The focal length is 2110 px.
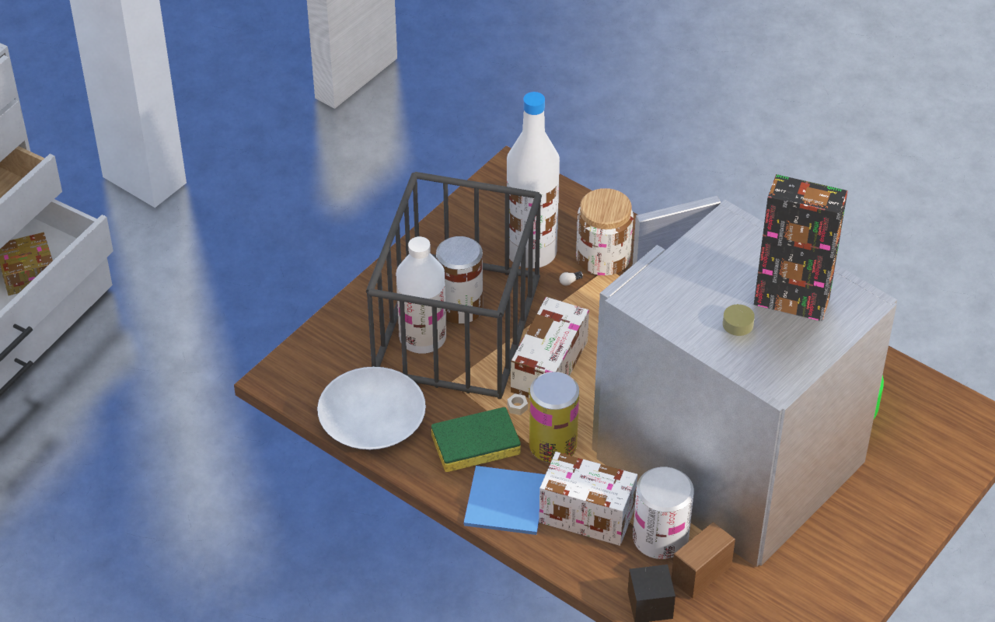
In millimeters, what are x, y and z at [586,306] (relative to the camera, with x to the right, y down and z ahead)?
(131, -6, 3087)

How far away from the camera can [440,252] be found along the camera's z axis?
9.817ft

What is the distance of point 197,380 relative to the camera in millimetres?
4011

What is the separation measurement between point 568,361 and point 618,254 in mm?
219

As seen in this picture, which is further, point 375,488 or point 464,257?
point 375,488

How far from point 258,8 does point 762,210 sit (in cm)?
126.9

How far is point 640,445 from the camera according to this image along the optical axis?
279.6 centimetres

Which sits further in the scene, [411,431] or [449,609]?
[449,609]

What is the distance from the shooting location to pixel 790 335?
8.596 feet

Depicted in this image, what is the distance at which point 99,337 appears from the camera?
4086 mm

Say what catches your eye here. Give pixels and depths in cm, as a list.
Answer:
- bulb (570, 277): 310.8 cm
- sponge (476, 439): 288.3 cm

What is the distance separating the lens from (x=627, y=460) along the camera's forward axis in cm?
283.8

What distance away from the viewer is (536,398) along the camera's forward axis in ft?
9.208

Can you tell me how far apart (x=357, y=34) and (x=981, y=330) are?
4.718 feet

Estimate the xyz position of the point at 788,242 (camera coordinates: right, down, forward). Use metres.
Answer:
(0.354, -0.083, 2.559)

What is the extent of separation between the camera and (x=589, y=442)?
291.1 centimetres

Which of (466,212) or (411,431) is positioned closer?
(411,431)

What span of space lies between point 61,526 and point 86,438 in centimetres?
20.5
